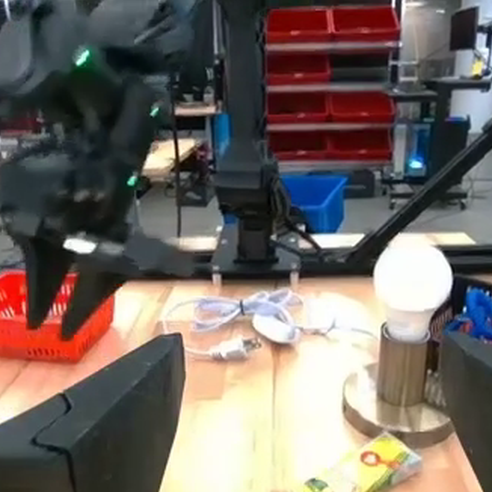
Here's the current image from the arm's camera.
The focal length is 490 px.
end effector to the small yellow packet axial (cm) = 18.2
pre-approach gripper alignment for the small yellow packet (cm; positive means right and up) = 6.8, -19.0
